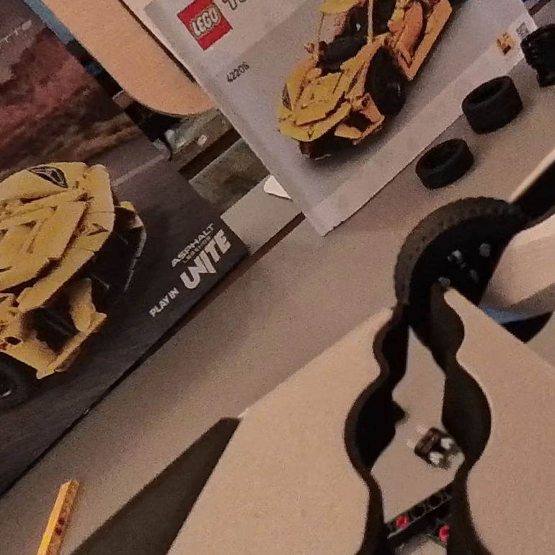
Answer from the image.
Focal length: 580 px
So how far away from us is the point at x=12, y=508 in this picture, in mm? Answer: 477
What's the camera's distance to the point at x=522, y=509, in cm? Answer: 6.8
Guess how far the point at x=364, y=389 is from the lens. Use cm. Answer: 9.8
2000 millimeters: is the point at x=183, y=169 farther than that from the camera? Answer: Yes.
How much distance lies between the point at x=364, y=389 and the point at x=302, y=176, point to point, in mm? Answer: 388
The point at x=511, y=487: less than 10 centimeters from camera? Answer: Yes.
